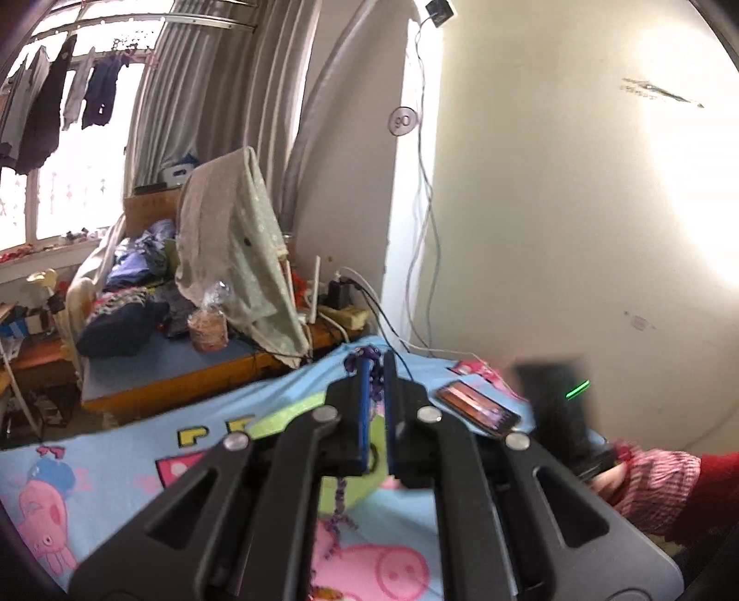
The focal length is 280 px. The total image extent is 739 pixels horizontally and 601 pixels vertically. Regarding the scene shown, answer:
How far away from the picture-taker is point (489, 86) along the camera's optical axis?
52.0 centimetres

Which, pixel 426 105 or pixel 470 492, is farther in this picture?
pixel 426 105

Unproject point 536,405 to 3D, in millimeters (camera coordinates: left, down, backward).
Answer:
(-129, 90, -187)

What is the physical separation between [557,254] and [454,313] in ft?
0.978

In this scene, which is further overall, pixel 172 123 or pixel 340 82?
pixel 172 123

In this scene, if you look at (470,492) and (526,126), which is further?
(526,126)

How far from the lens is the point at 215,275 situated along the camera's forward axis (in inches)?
22.17

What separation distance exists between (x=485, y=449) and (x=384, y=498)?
30.4 centimetres

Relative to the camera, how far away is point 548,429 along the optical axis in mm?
164

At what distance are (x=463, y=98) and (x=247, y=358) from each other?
77.9cm

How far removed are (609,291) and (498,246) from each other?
10.95 inches

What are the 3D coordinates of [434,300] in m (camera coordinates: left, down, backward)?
(-0.158, 0.022, -0.734)

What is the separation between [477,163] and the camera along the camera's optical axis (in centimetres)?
59.3

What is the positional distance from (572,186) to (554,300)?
0.248 metres

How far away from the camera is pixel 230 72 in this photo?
1.210 metres

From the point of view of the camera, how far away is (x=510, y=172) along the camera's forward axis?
1.791 ft

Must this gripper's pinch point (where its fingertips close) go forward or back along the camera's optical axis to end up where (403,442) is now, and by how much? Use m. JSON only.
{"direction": "back", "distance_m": 0.060}

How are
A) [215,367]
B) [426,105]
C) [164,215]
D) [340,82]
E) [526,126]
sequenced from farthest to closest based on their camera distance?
[164,215] → [340,82] → [426,105] → [526,126] → [215,367]

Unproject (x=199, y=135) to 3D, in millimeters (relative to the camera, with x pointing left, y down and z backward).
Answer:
(1052, -938, -1279)

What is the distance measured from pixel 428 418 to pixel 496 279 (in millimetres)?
605

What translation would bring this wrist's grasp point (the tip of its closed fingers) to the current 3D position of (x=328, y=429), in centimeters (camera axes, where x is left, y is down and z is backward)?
(1.3, 0.3, 5.9)

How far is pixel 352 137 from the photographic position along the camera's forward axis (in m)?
0.657

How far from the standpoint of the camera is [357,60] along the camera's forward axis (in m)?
0.590

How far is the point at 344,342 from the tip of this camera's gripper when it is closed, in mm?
554

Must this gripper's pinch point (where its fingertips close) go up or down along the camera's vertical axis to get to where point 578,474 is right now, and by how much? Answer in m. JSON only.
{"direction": "down", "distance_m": 0.084}

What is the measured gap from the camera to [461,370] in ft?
1.922

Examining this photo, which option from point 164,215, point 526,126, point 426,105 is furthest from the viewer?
point 164,215
